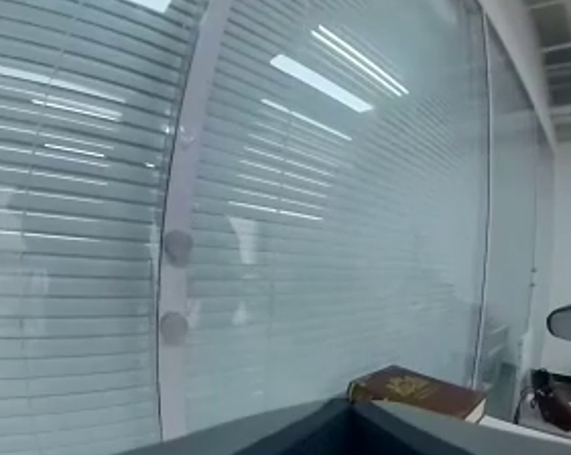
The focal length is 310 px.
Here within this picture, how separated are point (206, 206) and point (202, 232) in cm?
3.6

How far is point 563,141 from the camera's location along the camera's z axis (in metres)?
2.477

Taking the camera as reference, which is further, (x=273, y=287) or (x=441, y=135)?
(x=441, y=135)

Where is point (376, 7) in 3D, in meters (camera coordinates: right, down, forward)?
(0.197, -0.541, 0.639)

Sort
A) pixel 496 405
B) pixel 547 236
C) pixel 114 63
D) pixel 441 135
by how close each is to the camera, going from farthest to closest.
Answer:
1. pixel 547 236
2. pixel 496 405
3. pixel 441 135
4. pixel 114 63

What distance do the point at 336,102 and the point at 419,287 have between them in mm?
500

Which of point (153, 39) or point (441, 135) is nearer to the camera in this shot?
point (153, 39)

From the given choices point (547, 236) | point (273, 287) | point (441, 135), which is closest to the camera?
point (273, 287)

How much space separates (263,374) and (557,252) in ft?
11.037

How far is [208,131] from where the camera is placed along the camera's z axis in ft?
1.376

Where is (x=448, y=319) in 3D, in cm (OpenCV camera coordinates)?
(50.2, 29.1, 84.0)

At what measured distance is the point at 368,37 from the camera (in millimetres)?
619

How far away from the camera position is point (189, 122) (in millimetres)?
388

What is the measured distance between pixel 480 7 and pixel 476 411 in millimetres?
1608

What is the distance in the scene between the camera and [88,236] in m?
0.336

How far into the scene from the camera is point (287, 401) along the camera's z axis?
48.2 cm

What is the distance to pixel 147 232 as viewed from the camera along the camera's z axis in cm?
37.6

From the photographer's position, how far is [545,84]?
222.3cm

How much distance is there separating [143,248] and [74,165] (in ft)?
0.408

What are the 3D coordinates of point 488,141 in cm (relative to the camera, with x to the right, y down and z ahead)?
(81.4, -37.5, 106.2)

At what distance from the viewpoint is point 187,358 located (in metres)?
0.394

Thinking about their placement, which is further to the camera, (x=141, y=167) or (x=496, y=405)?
(x=496, y=405)

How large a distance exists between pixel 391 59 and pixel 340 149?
0.313 m
